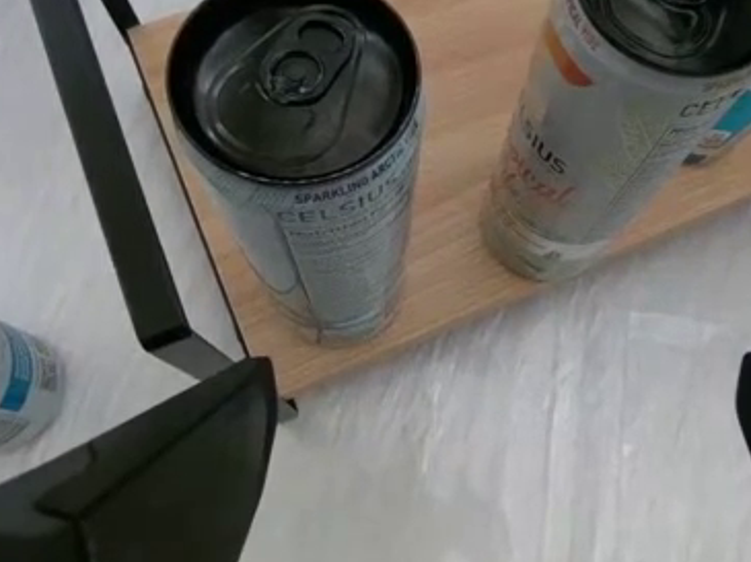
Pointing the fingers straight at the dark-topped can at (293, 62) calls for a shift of 4.4 centimeters left and 5.0 centimeters up.
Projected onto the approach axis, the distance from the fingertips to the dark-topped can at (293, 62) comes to 6.0 centimeters.
